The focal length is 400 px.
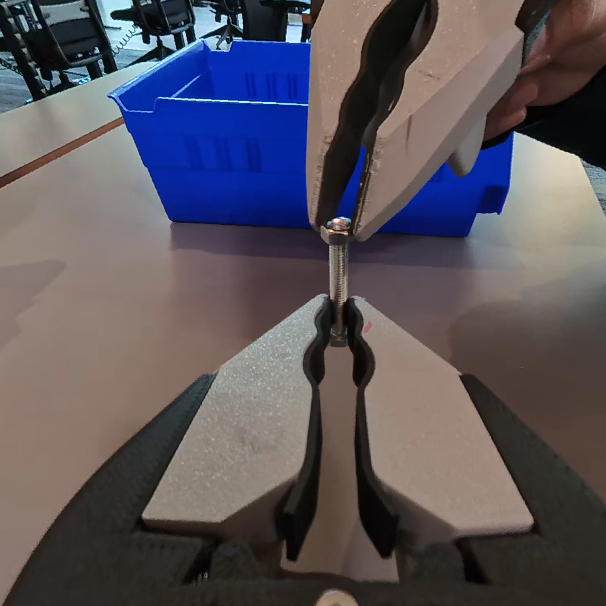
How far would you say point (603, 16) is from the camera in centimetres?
15.7

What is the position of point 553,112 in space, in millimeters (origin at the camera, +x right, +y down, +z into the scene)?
(139, -103, 216)

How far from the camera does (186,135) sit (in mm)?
319

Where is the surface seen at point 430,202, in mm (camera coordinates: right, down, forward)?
(106, -79, 322)

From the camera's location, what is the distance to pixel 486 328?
259 mm

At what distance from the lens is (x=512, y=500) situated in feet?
0.203

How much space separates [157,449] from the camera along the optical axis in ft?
0.253

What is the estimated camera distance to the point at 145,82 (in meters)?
0.352

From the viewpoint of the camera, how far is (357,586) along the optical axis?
1.94 inches

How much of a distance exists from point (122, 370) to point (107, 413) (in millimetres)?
31

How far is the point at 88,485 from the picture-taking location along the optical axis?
0.235 ft

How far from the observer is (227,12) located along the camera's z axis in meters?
4.320

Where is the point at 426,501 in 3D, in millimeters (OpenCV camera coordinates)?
(21, 34, 63)
